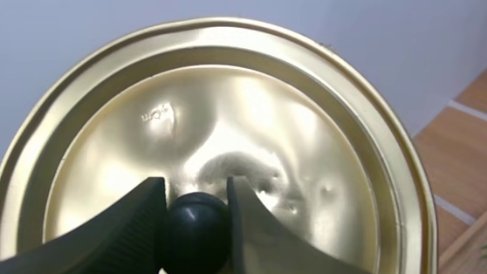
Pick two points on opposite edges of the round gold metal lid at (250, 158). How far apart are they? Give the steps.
Real size: about 15.7 cm
Endpoints: (19, 130), (426, 180)
Apparent size = sqrt((426 - 19)^2 + (180 - 130)^2) = 410 px
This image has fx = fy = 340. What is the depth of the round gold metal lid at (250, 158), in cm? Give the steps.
Depth = focal length * real size / apparent size = 340 * 15.7 / 410 = 13.0 cm
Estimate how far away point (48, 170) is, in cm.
14.0
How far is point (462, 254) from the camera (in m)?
0.40
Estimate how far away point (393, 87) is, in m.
0.49
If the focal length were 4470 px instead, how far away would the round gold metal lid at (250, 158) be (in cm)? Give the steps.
Depth = focal length * real size / apparent size = 4470 * 15.7 / 410 = 171.2 cm
